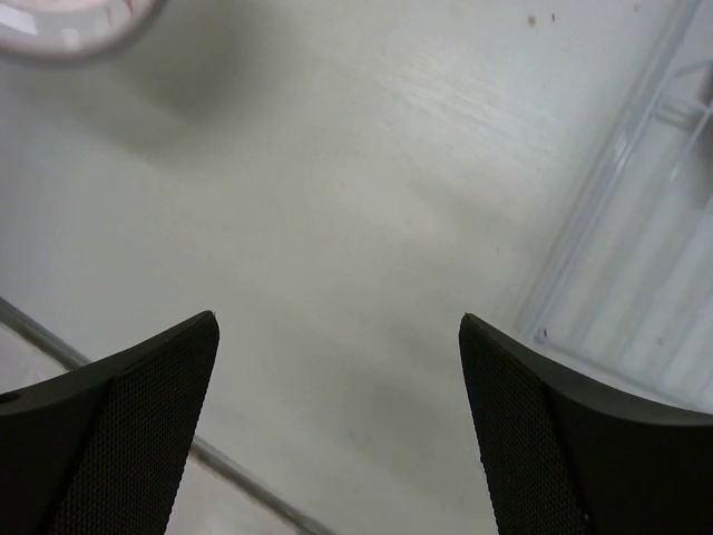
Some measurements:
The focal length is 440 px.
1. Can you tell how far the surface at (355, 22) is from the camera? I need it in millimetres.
Around 366 mm.
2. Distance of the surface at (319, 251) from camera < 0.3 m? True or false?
false
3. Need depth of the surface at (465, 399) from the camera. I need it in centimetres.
Somewhere near 38.1 cm.
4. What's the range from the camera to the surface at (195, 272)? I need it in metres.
I'd estimate 0.428 m.
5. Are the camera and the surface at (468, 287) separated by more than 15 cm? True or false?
true
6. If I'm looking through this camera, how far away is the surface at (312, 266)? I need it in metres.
The depth is 0.400 m.
